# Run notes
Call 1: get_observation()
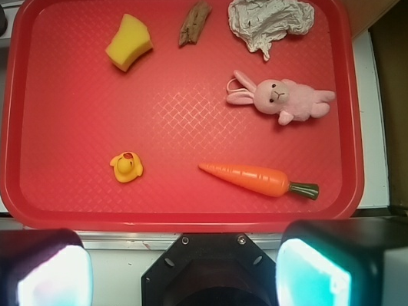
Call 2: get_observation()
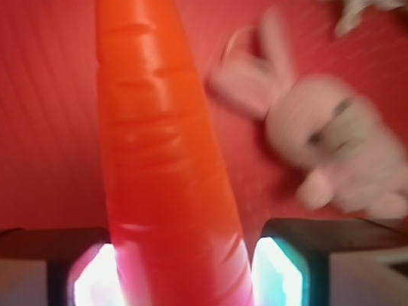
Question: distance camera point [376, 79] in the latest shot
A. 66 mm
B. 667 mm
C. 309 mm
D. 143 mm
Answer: D

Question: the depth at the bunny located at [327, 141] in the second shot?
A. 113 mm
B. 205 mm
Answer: A

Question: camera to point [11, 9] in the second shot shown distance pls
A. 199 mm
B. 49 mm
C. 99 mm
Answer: C

